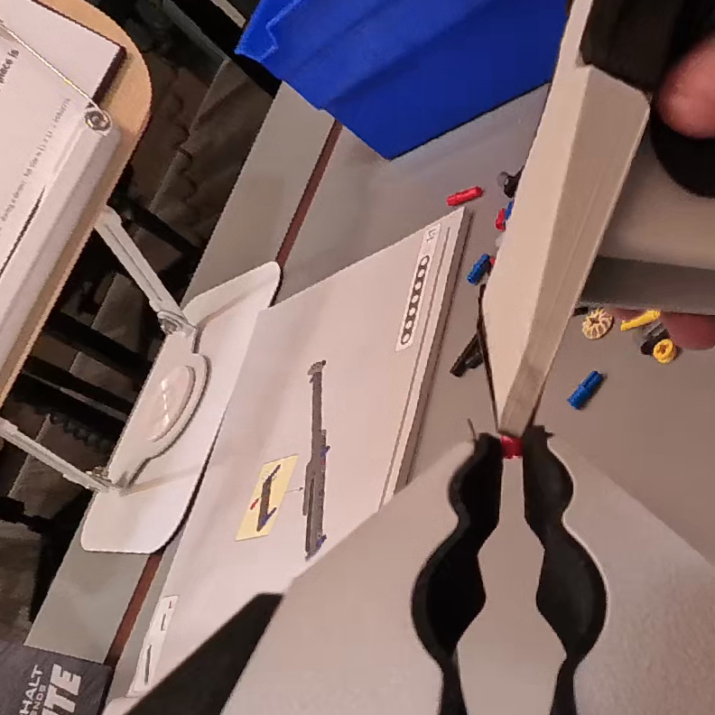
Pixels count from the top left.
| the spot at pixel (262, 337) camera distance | 526 mm |
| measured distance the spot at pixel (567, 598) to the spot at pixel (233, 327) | 499 mm |
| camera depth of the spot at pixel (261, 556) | 378 mm |
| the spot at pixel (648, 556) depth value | 93 mm |
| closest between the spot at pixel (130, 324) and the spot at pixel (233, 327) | the spot at pixel (233, 327) |
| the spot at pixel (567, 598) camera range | 94 mm |
